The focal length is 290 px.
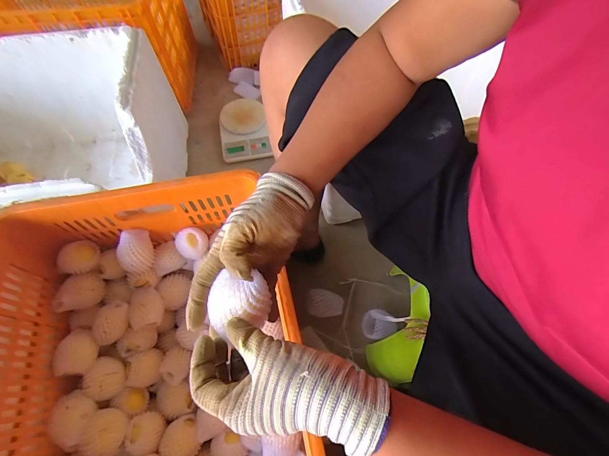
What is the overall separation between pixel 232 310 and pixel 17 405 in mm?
399

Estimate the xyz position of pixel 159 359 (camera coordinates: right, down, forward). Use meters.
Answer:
(-0.262, 0.238, 0.531)

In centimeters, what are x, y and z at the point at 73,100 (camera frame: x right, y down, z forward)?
(-59.8, -33.1, 75.9)

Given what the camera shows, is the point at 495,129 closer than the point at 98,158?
Yes

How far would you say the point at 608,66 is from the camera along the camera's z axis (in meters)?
0.152

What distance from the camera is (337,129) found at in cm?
30.8

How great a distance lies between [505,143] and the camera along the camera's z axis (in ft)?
0.694

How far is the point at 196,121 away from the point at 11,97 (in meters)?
0.431

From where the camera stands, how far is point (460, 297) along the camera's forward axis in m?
0.334

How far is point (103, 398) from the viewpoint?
1.609ft

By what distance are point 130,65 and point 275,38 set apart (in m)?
0.386

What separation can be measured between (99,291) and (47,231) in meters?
0.129

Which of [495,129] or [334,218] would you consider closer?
[495,129]

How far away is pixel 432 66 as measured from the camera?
0.960ft

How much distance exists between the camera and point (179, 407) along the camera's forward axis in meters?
0.504

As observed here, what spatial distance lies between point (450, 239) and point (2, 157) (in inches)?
46.02

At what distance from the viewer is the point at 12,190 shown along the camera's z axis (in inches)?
17.77

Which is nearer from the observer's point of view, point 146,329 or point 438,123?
point 438,123

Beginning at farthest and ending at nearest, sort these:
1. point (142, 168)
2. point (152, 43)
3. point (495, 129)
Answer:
1. point (152, 43)
2. point (142, 168)
3. point (495, 129)

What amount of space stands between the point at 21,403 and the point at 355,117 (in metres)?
0.593

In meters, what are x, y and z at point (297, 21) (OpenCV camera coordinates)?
(-0.009, -0.264, 0.375)

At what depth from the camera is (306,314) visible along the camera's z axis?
2.123ft

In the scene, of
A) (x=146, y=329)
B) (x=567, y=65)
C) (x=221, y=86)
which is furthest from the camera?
(x=221, y=86)
